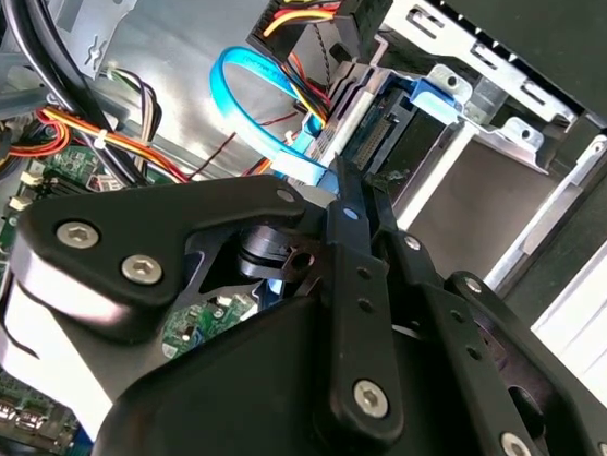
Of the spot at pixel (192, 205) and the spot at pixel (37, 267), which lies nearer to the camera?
The spot at pixel (37, 267).
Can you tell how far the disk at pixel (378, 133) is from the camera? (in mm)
162 mm.
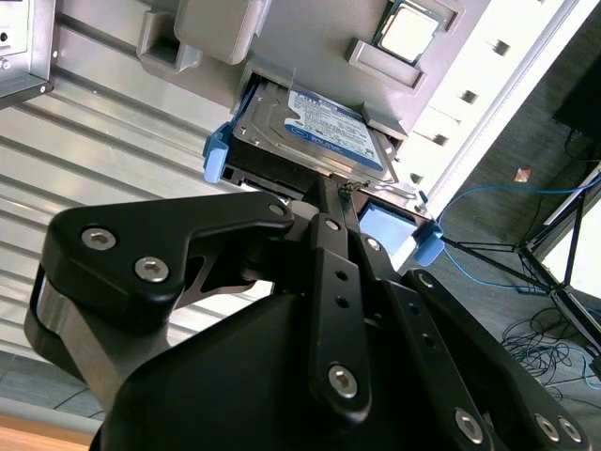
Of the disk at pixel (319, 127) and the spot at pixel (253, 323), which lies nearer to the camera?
The spot at pixel (253, 323).
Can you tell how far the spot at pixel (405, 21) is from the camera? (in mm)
254 mm.
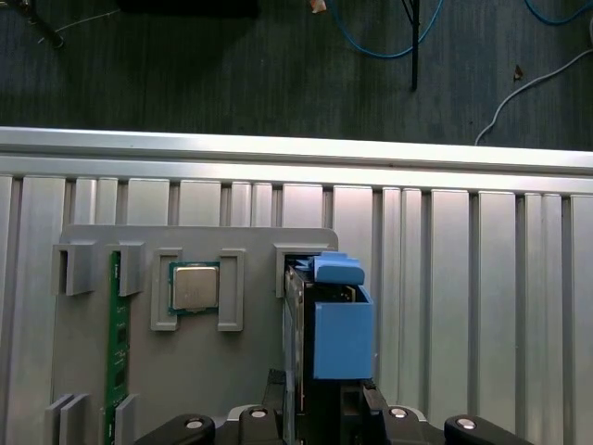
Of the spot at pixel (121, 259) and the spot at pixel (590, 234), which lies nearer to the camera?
The spot at pixel (121, 259).
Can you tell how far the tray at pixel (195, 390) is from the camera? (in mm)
268 mm.
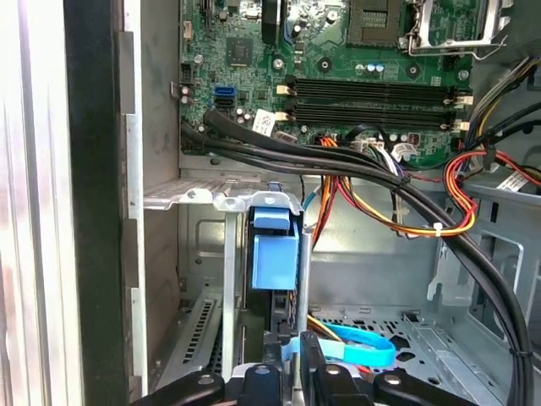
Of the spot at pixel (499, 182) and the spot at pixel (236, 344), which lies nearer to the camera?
The spot at pixel (236, 344).
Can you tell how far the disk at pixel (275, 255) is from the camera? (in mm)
161 mm.
